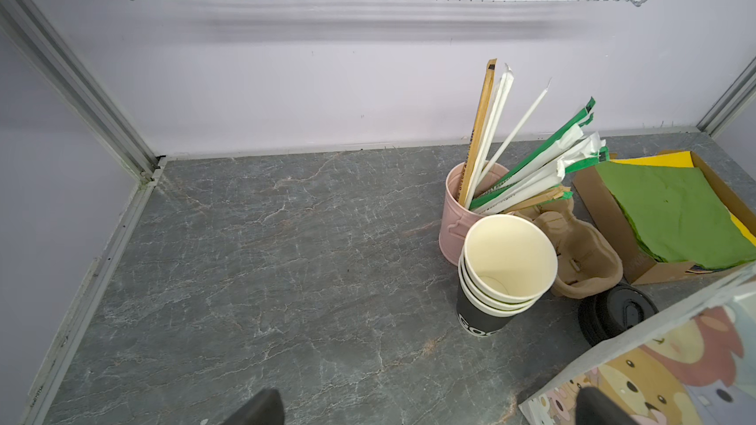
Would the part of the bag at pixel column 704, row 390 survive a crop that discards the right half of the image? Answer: No.
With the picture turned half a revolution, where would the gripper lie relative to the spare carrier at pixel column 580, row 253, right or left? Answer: Right.
